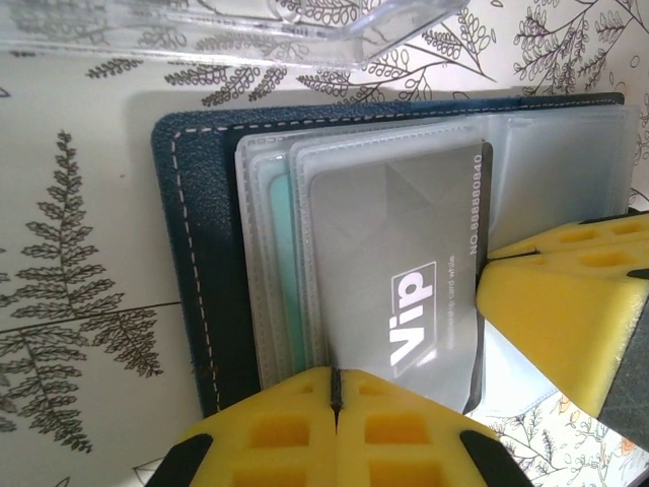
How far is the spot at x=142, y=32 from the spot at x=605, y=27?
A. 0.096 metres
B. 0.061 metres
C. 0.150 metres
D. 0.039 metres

C

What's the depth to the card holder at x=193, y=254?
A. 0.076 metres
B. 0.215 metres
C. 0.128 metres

A

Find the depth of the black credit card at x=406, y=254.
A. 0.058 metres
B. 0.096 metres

B

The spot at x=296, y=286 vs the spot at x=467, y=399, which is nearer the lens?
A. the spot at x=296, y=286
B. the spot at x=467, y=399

A

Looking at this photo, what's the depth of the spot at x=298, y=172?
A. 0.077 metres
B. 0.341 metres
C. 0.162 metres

A

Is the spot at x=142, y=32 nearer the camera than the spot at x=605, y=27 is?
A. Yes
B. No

A

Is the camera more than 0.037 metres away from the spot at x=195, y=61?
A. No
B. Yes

B

